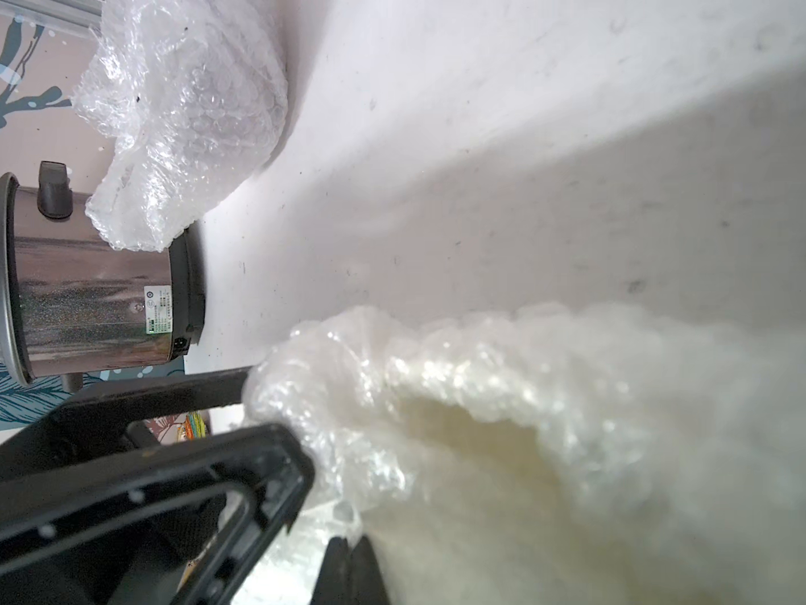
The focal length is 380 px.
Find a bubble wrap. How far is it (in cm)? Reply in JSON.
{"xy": [182, 86], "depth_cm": 18.2}
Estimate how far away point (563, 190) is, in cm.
10.7
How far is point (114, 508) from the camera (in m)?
0.080
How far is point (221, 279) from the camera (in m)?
0.391
